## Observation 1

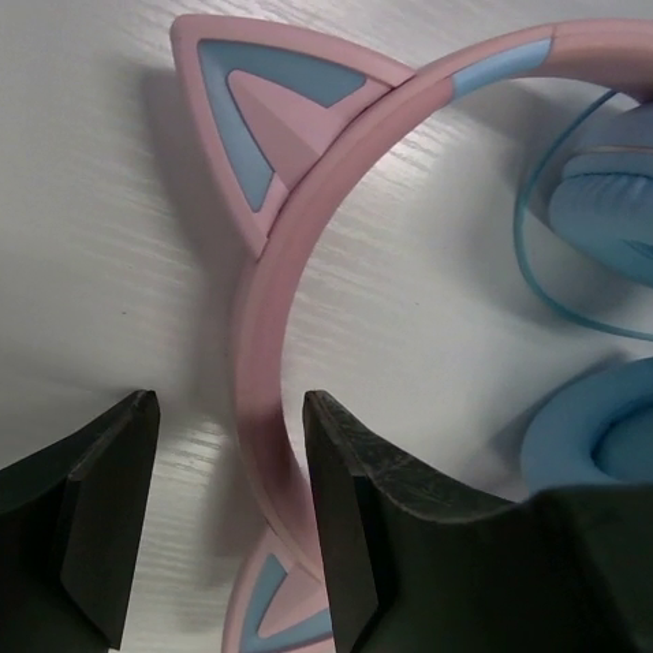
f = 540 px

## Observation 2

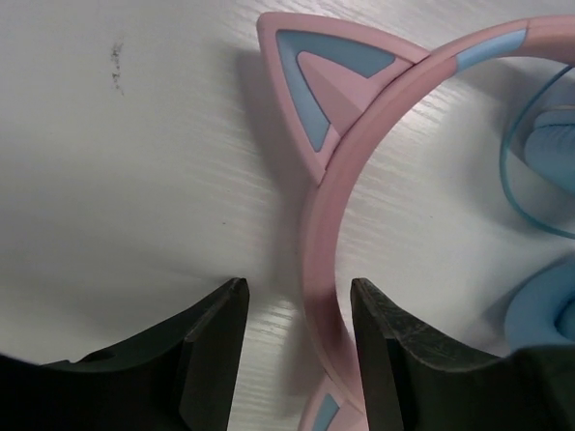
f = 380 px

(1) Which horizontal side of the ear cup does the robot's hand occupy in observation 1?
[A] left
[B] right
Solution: [A] left
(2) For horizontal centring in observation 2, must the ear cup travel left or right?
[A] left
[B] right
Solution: [A] left
